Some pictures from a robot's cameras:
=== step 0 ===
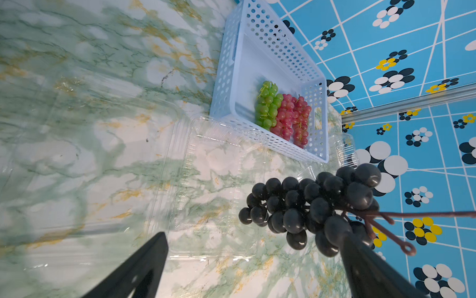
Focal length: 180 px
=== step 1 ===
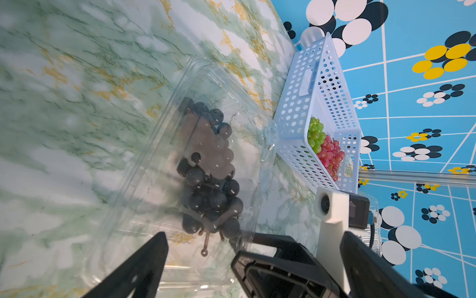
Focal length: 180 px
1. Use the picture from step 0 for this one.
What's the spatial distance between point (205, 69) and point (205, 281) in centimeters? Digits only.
33.6
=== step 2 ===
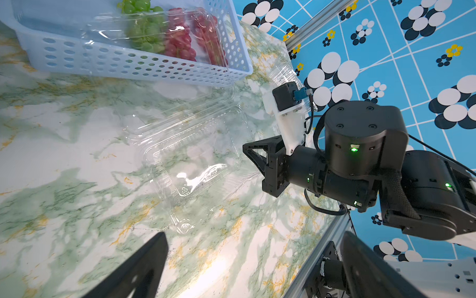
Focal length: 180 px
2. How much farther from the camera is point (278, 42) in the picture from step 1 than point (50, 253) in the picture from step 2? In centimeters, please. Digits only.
14.8
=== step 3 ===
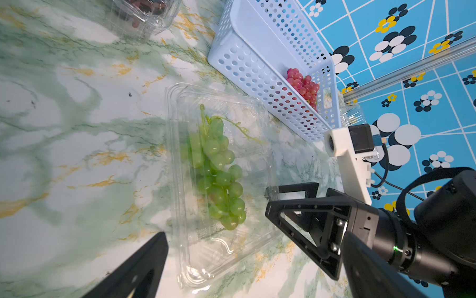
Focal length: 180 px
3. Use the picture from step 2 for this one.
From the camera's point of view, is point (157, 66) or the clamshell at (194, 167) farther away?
clamshell at (194, 167)
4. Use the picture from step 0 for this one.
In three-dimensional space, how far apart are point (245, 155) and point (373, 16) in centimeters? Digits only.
46.2
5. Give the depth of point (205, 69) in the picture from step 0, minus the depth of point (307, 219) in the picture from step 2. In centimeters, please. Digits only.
-21.2
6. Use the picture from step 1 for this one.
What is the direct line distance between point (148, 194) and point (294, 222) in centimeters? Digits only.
31.7
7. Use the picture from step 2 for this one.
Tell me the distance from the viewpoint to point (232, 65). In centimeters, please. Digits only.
42.7
